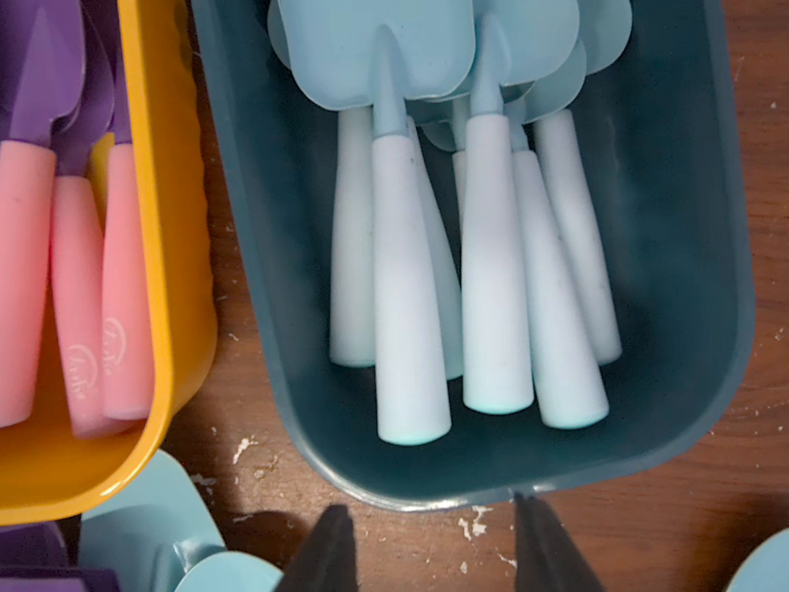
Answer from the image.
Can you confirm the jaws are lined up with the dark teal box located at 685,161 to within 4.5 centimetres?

no

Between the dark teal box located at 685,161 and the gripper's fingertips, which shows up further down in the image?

the gripper's fingertips

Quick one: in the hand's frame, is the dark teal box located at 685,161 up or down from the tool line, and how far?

up by 3.5 centimetres

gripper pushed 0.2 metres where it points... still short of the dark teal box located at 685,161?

no

